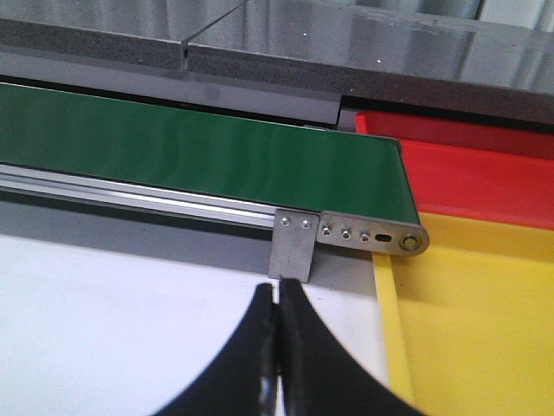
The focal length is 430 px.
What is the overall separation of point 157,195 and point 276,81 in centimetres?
32.4

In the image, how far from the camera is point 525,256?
397 millimetres

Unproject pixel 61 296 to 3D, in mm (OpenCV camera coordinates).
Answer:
(-156, 72, 315)

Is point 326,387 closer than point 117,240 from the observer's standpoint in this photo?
Yes

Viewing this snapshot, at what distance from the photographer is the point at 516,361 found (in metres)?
0.301

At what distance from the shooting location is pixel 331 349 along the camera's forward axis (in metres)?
0.079

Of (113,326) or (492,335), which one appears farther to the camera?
(492,335)

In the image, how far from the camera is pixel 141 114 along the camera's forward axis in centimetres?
42.6

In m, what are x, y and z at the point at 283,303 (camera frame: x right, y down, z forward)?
(0.002, 0.024, 0.098)

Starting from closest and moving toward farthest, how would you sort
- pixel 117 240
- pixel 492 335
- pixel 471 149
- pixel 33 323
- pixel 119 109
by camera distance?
pixel 33 323 → pixel 492 335 → pixel 117 240 → pixel 119 109 → pixel 471 149

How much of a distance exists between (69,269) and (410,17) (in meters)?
0.918

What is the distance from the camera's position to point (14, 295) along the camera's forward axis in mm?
312

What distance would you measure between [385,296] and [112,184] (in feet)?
0.713

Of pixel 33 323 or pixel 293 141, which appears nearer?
pixel 33 323

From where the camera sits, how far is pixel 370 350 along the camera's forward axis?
0.299 meters

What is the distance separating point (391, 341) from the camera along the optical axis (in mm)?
276

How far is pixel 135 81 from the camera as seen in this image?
62.8cm

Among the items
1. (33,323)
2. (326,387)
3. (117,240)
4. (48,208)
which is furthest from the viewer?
(48,208)

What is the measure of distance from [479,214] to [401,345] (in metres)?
0.183

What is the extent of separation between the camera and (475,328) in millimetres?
322

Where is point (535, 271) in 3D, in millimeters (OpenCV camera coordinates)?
(234, 66, 386)

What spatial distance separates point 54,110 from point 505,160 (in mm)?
551

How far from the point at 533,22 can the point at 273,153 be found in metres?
1.024
